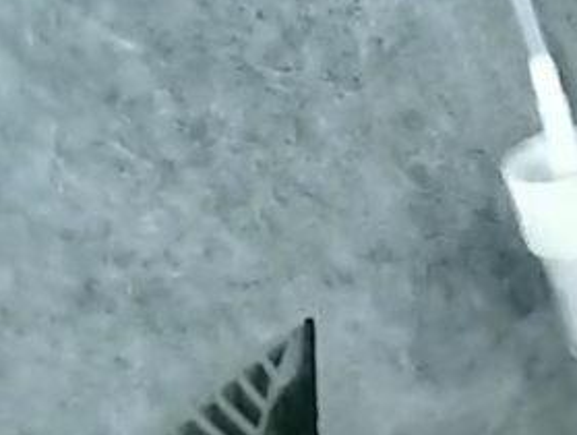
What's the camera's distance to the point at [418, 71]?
16.3cm
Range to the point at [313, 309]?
18.0cm
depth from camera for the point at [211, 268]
17.8cm
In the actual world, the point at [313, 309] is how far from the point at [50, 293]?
4.9cm
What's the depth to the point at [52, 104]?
17.1cm
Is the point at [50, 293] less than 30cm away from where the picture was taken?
yes
